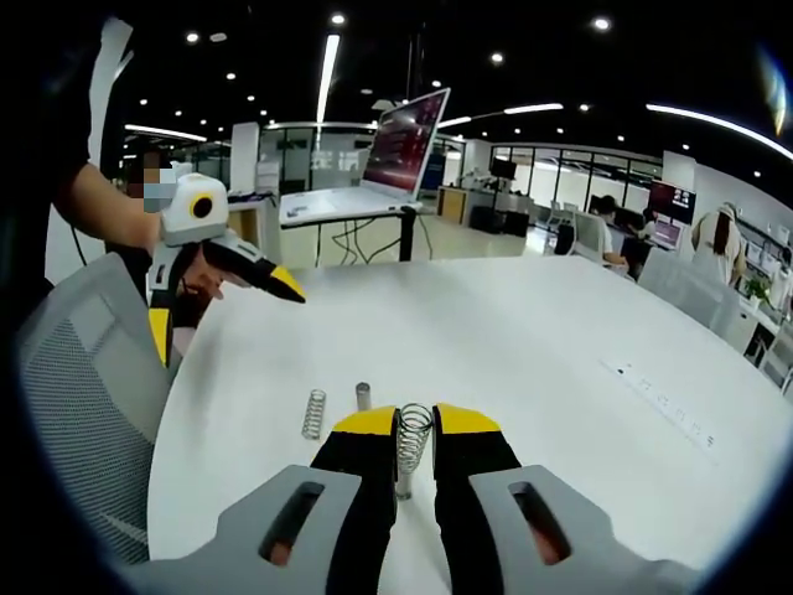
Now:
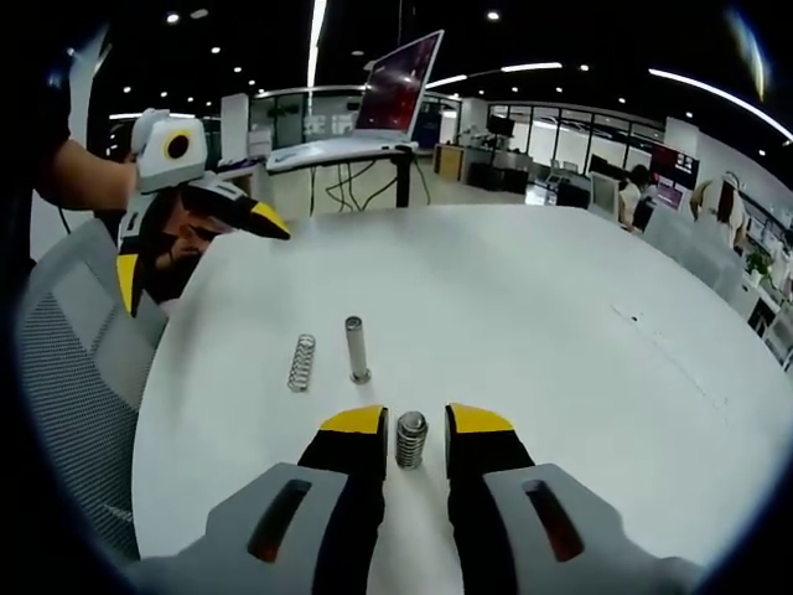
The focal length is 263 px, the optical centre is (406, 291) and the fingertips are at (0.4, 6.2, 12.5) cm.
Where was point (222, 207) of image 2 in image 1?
[242, 266]
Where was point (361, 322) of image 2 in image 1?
[369, 388]
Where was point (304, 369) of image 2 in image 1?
[316, 420]
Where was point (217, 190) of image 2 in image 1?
[237, 250]
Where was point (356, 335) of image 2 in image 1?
[365, 399]
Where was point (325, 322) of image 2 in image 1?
[333, 378]
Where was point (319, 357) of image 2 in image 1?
[328, 410]
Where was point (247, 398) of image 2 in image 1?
[263, 442]
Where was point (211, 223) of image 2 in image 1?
[230, 277]
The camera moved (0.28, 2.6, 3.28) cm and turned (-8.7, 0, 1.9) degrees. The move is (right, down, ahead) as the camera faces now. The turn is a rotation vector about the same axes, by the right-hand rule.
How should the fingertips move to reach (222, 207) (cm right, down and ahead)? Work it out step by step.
Same point in image 1: (242, 266)
Lens distortion: too large to triangulate
Depth by eye ≈ 18.7 cm
Right of the camera ≈ -16.7 cm
Down from the camera ≈ -7.6 cm
Offset = (right, down, depth) - fingertips = (-16.7, -7.6, 18.7) - (0.4, 6.2, 12.5) = (-17.1, -13.8, 6.2) cm
Between the fingers? no
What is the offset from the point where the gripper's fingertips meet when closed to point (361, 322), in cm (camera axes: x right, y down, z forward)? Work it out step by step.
Same point in image 1: (369, 388)
Lens distortion: too large to triangulate
Depth by eye ≈ 17.2 cm
Right of the camera = (x - centre x) · depth / focal length = (361 - 406) · 17.2 / 263 = -2.9 cm
Down from the camera = (y - centre y) · depth / focal length = (322 - 291) · 17.2 / 263 = 2.0 cm
Offset = (right, down, depth) - fingertips = (-2.9, 2.0, 17.2) - (0.4, 6.2, 12.5) = (-3.3, -4.2, 4.7) cm
Between the fingers? no
